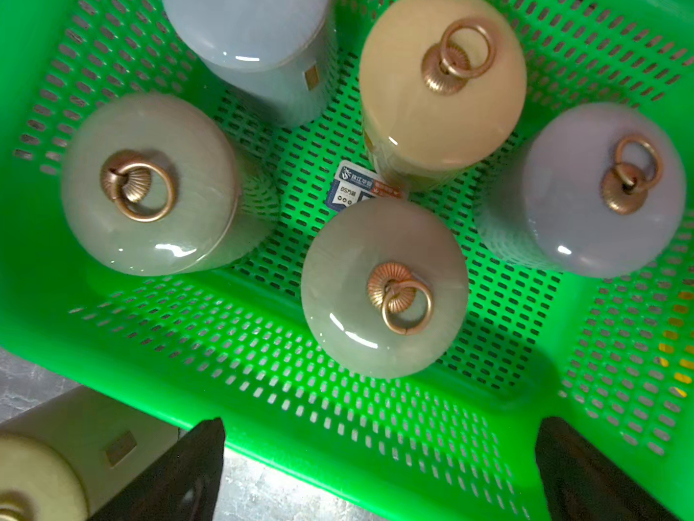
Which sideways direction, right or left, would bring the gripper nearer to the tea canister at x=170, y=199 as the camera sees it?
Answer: Left.
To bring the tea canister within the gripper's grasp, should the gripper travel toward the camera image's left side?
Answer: Yes.
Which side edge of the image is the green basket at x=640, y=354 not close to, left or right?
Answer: Left.
